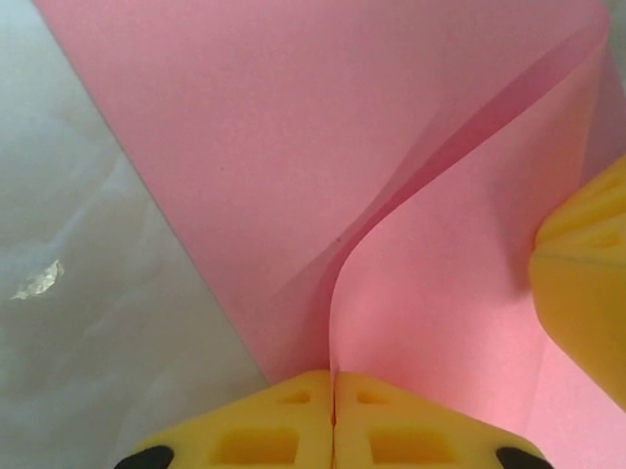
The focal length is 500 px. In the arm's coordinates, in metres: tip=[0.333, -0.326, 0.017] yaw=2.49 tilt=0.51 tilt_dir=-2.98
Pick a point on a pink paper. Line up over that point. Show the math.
Pink paper: pixel (346, 93)
Spot straight below the gripper: (332, 392)
Offset right in the picture ≈ 0.002 m
Offset up in the picture ≈ 0.055 m
Picture right, in the arm's axes = (cos(yaw), sin(yaw)) = (cos(2.49), sin(2.49)) = (-0.795, 0.606)
Picture up, in the arm's axes = (-sin(yaw), cos(yaw)) = (-0.606, -0.795)
Move = offset right × picture right + offset up × picture up = 0.002 × (-0.795, 0.606) + 0.055 × (-0.606, -0.795) = (-0.035, -0.043) m
New position = tip + move = (0.333, -0.326) + (-0.035, -0.043) = (0.298, -0.369) m
Length of the move = √((-0.035)² + (-0.043)²) = 0.055 m
Lined up already (within 0.02 m)? 0.055 ≥ 0.02, so no
